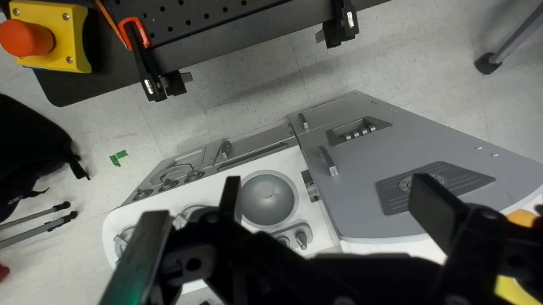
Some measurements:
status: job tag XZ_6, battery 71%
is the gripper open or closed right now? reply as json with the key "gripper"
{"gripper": "open"}
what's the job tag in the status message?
the job tag is XZ_6.
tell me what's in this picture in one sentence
a gripper is over a grey and white toy kitchen on a pale floor, with a black table edge holding clamps and a yellow box with a red button at the top, and a black bag off to the left.
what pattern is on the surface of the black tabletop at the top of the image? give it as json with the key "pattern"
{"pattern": "rows of small round holes"}
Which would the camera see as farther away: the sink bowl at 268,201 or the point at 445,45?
point at 445,45
